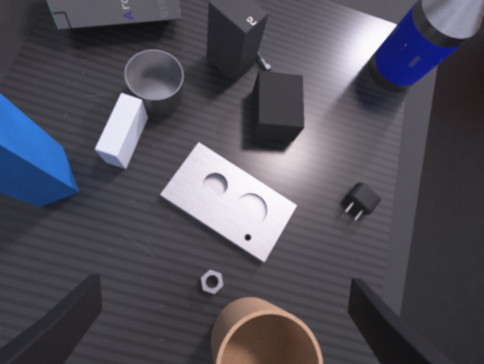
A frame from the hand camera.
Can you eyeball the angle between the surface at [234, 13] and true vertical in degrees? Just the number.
90
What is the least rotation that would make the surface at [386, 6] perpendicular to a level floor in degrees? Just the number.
90
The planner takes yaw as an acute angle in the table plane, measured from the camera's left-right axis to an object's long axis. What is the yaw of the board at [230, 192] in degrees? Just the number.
32
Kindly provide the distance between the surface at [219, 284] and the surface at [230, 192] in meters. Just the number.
0.09
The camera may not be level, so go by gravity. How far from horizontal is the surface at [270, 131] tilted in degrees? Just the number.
90
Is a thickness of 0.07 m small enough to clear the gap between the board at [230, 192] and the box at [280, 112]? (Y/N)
N
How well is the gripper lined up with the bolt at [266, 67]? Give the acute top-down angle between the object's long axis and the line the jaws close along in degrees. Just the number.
58
